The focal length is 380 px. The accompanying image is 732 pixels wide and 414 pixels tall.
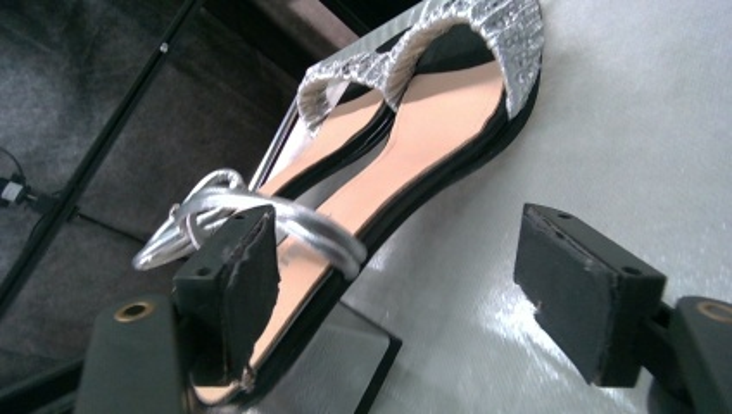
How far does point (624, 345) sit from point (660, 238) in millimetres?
56

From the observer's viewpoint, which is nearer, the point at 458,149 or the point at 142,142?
the point at 458,149

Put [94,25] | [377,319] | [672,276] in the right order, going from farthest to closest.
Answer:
[94,25] > [377,319] > [672,276]

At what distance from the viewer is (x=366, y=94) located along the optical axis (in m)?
0.274

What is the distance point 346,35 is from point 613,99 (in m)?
1.521

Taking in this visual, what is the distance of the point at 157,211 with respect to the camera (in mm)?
1189

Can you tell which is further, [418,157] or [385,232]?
[418,157]

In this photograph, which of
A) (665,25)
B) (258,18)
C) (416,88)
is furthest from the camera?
(258,18)

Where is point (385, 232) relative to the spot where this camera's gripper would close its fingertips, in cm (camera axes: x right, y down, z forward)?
(-0.1, 0.3, 2.9)

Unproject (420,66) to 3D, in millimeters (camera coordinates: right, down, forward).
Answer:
(34, -86, 231)

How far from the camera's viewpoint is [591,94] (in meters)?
0.142

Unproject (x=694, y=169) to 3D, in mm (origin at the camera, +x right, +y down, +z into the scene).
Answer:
(93, -10, 105)

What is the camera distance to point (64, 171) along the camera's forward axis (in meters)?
1.024

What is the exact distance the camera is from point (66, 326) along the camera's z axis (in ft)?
3.418

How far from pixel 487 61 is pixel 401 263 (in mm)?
111

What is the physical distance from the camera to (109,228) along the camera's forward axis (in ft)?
3.685

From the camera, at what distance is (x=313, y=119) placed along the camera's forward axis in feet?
0.993

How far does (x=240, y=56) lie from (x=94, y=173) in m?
0.598

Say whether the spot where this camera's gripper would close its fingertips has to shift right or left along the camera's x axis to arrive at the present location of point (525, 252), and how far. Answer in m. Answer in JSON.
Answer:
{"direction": "right", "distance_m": 0.030}

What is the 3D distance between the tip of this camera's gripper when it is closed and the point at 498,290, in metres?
0.050

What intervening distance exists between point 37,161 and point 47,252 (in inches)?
9.90

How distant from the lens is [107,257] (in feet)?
3.665

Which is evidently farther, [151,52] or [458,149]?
[151,52]

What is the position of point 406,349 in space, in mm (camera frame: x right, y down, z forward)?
(17, 58, 153)

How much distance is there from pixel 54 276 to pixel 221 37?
0.883m

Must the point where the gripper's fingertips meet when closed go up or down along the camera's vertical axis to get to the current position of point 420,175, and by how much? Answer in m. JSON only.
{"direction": "up", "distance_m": 0.019}

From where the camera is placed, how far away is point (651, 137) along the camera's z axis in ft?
0.388
